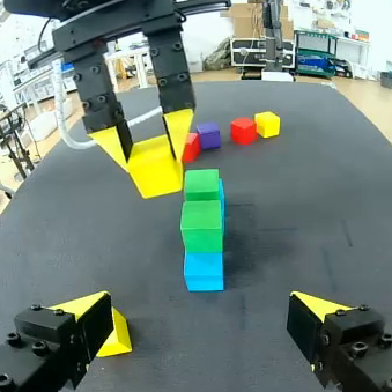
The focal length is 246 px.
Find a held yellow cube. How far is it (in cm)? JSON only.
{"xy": [156, 166], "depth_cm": 15.6}
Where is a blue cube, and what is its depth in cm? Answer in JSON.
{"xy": [204, 269], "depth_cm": 18.5}
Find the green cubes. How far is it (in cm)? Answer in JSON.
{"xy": [203, 225], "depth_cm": 17.6}
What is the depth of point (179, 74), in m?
0.128
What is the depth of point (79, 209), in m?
0.289
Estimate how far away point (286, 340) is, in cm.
16.2
